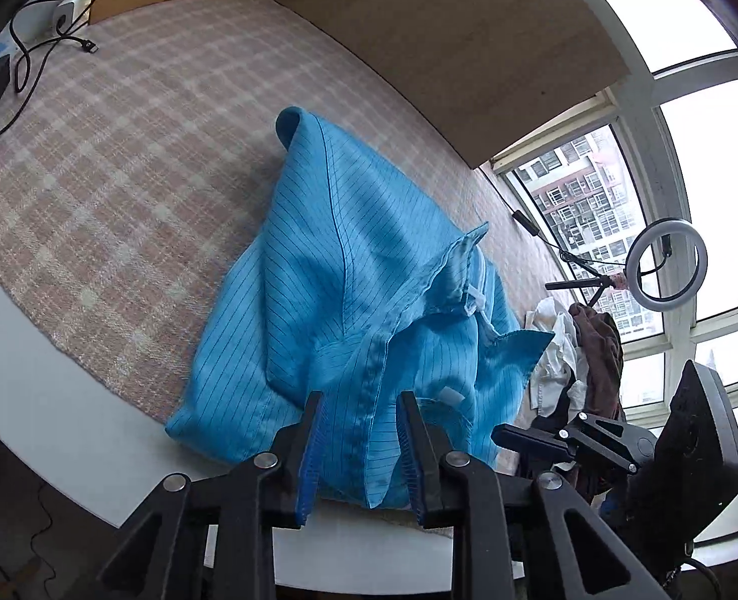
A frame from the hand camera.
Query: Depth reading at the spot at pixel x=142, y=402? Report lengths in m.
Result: 0.121 meters.
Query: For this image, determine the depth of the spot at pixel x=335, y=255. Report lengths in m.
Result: 0.169 meters.
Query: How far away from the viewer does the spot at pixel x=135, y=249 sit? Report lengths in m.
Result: 0.138 meters.
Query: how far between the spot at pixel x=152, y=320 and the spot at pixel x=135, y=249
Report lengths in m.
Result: 0.043 meters.
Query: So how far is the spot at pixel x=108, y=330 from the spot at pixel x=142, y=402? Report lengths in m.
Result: 0.042 meters.
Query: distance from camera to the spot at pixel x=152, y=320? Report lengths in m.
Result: 0.137 meters.
